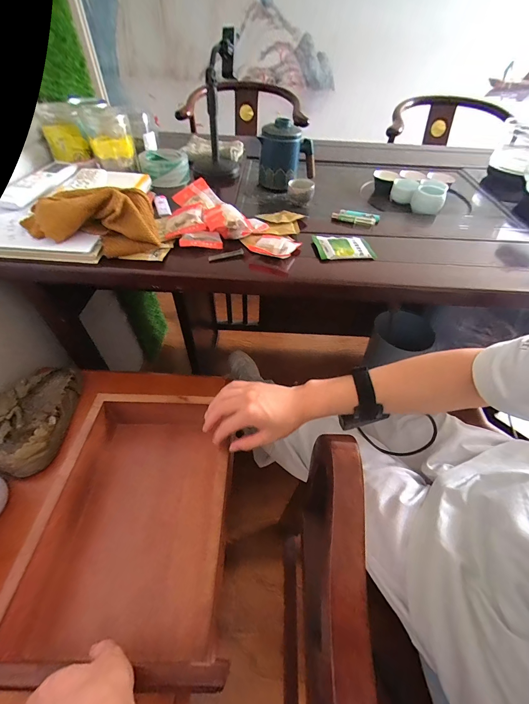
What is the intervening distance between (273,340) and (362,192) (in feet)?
2.39

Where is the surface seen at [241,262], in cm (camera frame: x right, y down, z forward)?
(-3.7, -14.7, 48.7)

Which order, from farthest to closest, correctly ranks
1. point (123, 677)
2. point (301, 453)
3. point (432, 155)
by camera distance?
1. point (432, 155)
2. point (301, 453)
3. point (123, 677)

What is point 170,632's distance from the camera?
335mm

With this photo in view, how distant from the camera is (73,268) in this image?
45.1cm

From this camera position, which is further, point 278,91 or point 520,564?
point 278,91

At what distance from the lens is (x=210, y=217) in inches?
19.75

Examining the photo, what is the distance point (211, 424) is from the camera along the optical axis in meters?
0.41

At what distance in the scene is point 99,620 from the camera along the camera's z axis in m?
0.34

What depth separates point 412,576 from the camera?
35.9cm

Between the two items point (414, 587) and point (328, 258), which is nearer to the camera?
point (414, 587)

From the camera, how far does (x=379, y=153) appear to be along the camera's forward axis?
2.925 feet

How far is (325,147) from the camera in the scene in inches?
35.02

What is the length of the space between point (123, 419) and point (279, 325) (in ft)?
2.82

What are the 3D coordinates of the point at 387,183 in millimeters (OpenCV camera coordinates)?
(283, -387, 683)

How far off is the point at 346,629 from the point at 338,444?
0.530 ft

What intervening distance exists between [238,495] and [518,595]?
2.320 feet

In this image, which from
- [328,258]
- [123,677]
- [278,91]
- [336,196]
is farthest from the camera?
[278,91]

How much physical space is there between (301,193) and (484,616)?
67.8 centimetres

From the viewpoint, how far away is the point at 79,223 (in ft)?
1.43

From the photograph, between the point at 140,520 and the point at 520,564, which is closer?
the point at 520,564

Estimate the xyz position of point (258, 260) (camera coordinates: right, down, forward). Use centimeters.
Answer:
(-1.1, -15.1, 48.8)

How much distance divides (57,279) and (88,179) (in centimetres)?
20.3
